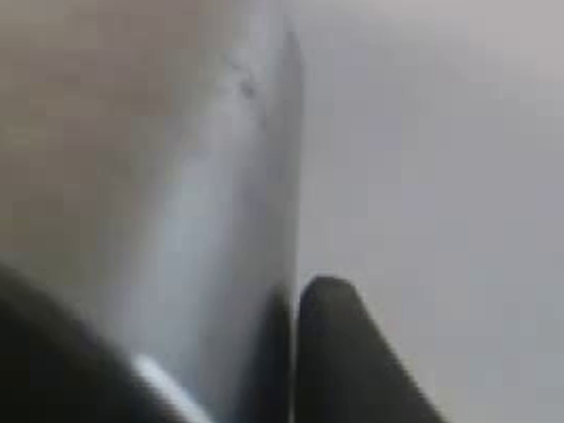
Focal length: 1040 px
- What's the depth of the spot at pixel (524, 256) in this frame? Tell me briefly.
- Around 195 millimeters.
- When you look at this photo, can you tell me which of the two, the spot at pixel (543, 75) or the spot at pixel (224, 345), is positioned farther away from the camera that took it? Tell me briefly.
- The farther one is the spot at pixel (543, 75).
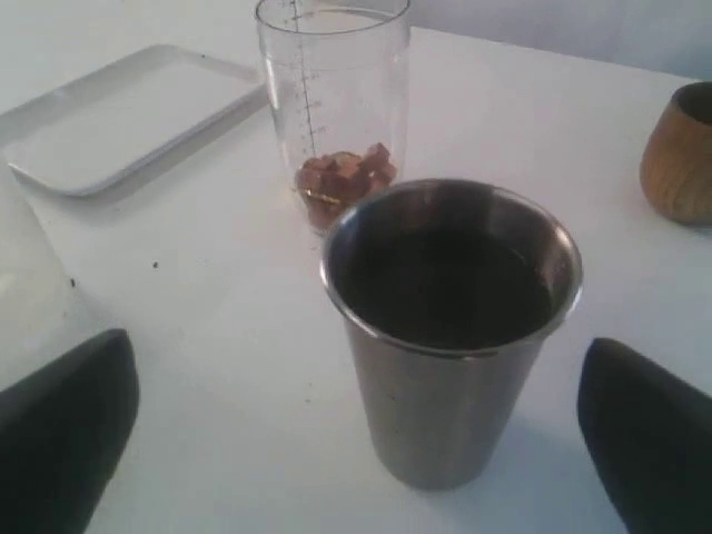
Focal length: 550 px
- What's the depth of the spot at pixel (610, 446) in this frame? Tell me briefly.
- Around 108 millimeters.
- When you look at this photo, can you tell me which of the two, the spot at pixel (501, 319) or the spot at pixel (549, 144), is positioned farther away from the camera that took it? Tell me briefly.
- The farther one is the spot at pixel (549, 144).
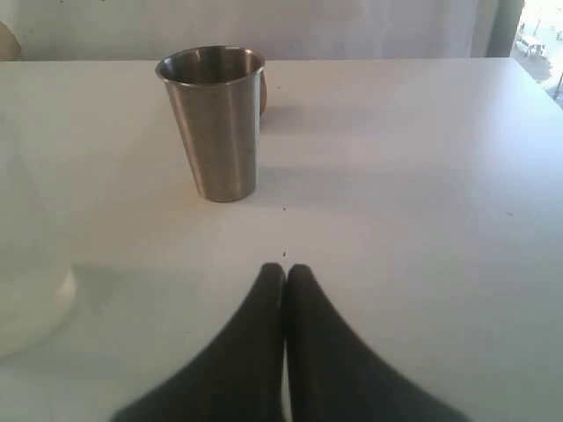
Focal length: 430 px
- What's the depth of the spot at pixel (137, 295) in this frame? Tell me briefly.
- Around 320 millimeters.
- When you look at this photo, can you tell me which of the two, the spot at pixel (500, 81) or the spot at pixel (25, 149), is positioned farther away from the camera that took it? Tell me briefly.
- The farther one is the spot at pixel (500, 81).
